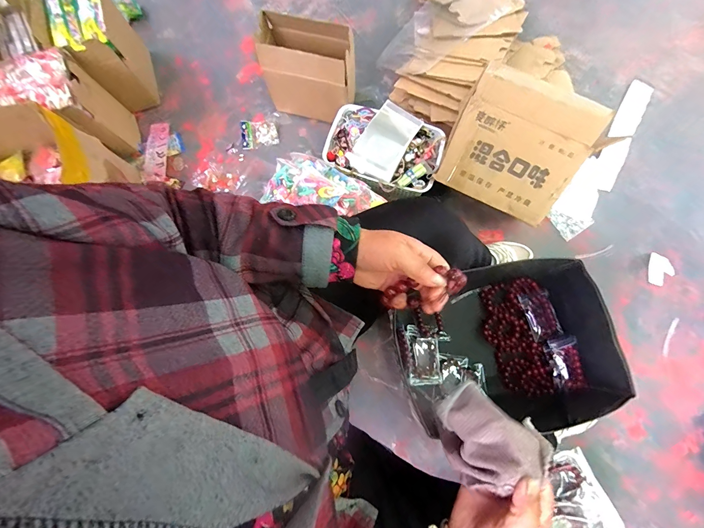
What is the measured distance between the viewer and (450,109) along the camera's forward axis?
859 mm

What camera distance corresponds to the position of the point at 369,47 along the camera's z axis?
3.112 feet

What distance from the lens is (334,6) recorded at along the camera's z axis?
1.044 metres

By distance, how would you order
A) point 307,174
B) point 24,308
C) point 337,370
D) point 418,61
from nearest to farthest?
point 24,308, point 337,370, point 307,174, point 418,61

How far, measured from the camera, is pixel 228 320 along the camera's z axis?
0.236 m

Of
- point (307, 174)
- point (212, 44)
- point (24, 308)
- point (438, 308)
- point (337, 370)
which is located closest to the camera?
point (24, 308)

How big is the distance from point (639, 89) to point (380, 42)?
79.9 cm

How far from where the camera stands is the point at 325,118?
92.8 cm

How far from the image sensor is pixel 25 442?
0.374ft

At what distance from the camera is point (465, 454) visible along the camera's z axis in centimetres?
29.8

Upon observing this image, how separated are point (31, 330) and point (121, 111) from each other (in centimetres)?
106.6

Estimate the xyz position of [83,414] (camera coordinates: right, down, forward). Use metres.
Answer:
(-0.115, 0.065, 0.133)

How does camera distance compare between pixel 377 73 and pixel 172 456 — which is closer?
pixel 172 456

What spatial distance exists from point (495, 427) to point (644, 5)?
1573 mm

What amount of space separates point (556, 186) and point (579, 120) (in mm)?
136

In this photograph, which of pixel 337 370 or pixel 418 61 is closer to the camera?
pixel 337 370

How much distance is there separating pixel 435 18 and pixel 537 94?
462 mm

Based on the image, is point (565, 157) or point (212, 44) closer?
point (565, 157)

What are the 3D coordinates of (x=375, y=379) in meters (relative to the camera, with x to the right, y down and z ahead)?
(0.060, 0.292, 0.780)

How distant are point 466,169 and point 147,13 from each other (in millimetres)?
1203

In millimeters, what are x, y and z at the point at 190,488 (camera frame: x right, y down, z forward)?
(-80, 112, 154)

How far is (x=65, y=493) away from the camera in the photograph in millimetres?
119

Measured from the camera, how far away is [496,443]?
0.936 feet
